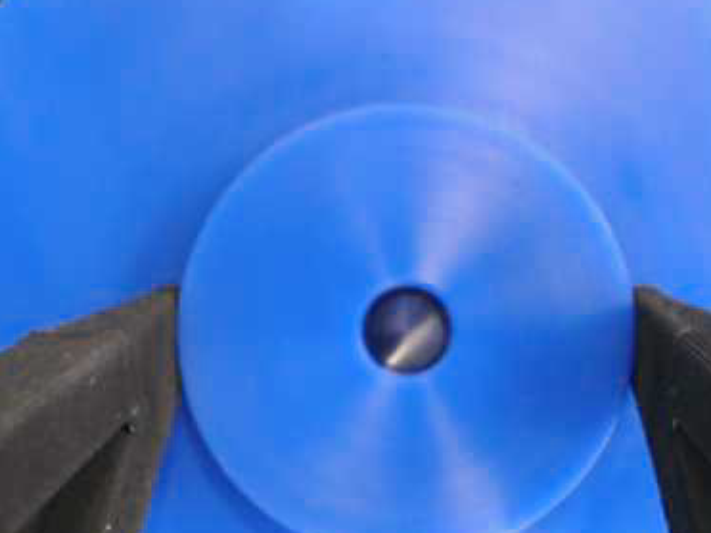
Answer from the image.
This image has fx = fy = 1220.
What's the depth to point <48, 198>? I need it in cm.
It's 16.7 cm away.
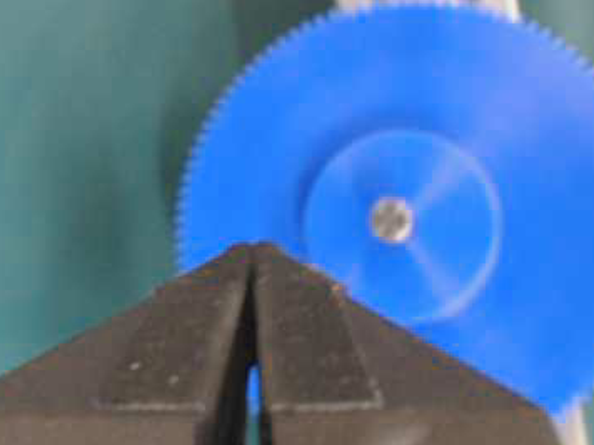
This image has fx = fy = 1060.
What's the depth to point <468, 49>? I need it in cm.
It's 33.4 cm away.
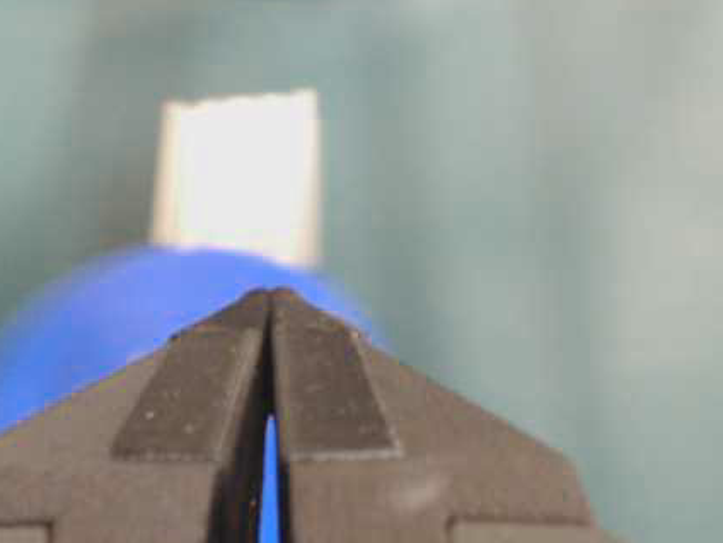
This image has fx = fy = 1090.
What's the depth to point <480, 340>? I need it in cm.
It's 44.3 cm away.
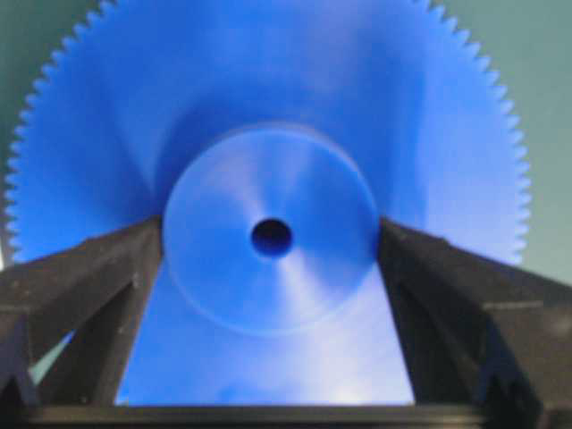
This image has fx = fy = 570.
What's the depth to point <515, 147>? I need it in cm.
It's 15.5 cm away.
